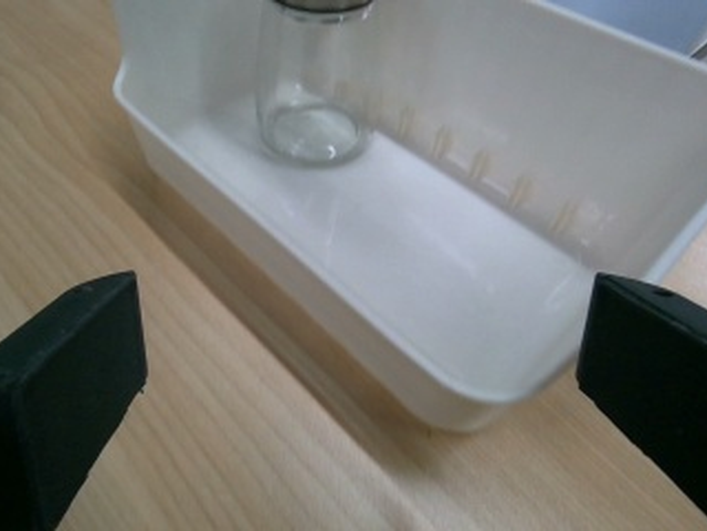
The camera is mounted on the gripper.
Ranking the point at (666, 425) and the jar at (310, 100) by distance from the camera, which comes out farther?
the jar at (310, 100)

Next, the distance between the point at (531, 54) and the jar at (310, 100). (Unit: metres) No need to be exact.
about 0.10 m

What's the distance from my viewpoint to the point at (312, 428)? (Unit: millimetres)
about 177 mm

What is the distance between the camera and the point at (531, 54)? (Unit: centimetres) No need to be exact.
about 21 cm

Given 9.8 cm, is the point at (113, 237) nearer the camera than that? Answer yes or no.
no

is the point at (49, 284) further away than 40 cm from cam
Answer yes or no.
no

